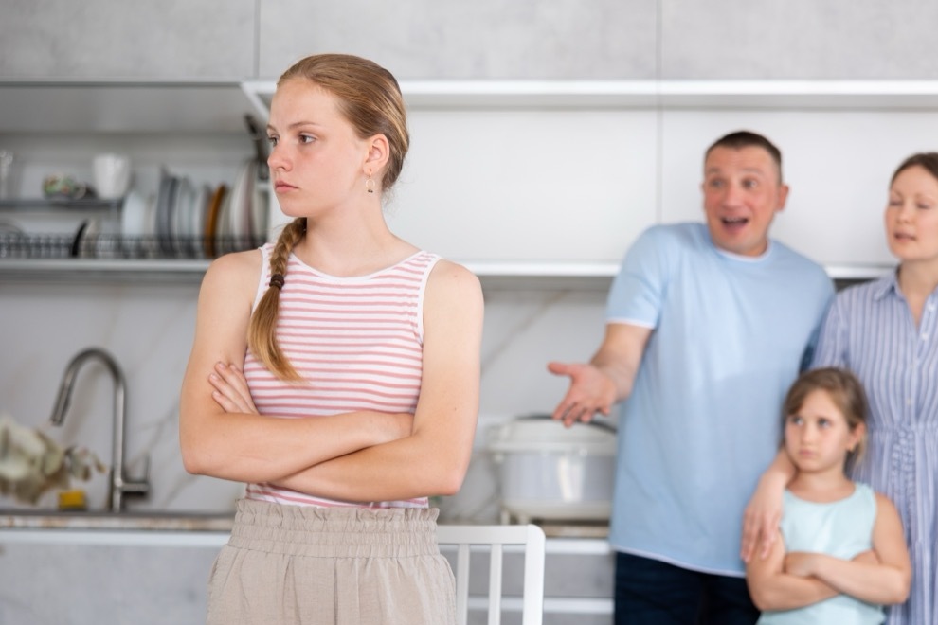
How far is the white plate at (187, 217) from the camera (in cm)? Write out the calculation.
Endpoints: (187, 178), (182, 255)
Real size ≈ 18.7 cm
Size in the image = √((187 - 182)² + (255 - 178)²) = 77 px
Focal length ≈ 1190 px
Depth = focal length × real size / size in the image = 1190 × 18.7 / 77 = 289.0 cm
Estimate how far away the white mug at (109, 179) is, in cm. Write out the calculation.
Endpoints: (111, 153), (111, 200)
Real size ≈ 11.6 cm
Size in the image = 200 - 153 = 47 px
Depth = focal length × real size / size in the image = 1190 × 11.6 / 47 = 293.7 cm
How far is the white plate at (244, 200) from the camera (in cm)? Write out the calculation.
Endpoints: (249, 161), (244, 240)
Real size ≈ 18.7 cm
Size in the image = √((249 - 244)² + (240 - 161)²) = 79 px
Depth = focal length × real size / size in the image = 1190 × 18.7 / 79 = 281.7 cm
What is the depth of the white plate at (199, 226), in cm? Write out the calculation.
Endpoints: (202, 185), (197, 258)
Real size ≈ 17.8 cm
Size in the image = √((202 - 197)² + (258 - 185)²) = 73 px
Depth = focal length × real size / size in the image = 1190 × 17.8 / 73 = 290.2 cm
